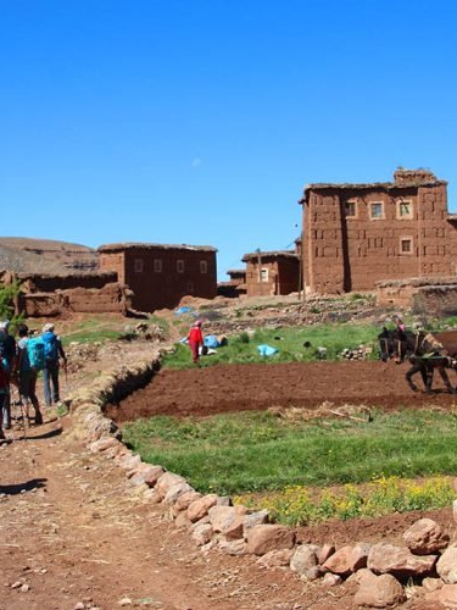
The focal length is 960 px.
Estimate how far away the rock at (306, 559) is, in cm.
838.7
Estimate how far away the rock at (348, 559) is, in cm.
808.6
